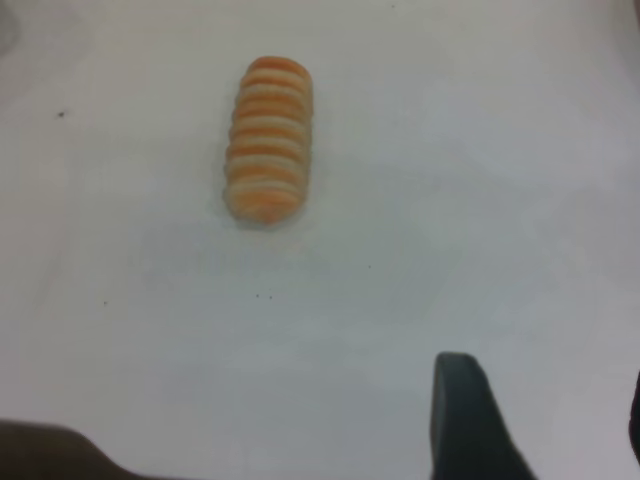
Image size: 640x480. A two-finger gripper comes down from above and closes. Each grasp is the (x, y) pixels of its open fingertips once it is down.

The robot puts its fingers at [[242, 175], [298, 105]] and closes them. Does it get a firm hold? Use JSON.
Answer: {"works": false, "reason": "too_narrow"}

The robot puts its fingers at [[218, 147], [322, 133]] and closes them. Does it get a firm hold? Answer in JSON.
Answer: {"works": true}

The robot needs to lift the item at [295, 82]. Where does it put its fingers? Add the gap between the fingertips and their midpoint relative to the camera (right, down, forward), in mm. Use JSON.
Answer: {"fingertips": [[217, 140], [323, 151]], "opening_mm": 87, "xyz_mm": [-36, -81, 496]}

